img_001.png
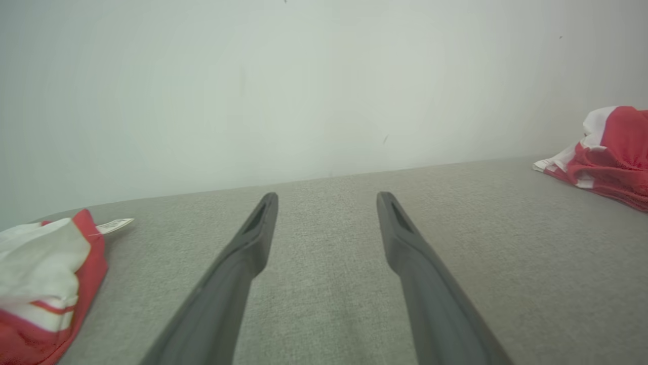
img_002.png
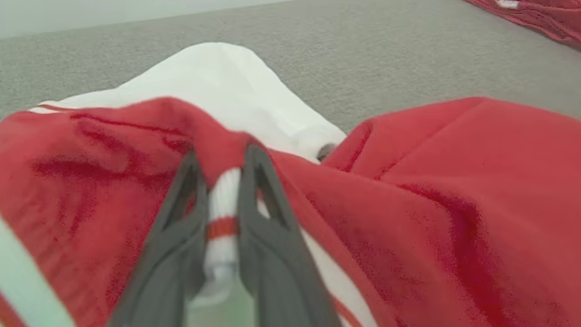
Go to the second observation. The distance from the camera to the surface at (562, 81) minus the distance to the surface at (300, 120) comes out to 0.121 meters.
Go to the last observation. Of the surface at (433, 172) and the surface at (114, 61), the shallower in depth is the surface at (433, 172).
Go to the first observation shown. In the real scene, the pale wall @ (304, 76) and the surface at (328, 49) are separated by 0.062 meters, point to point.
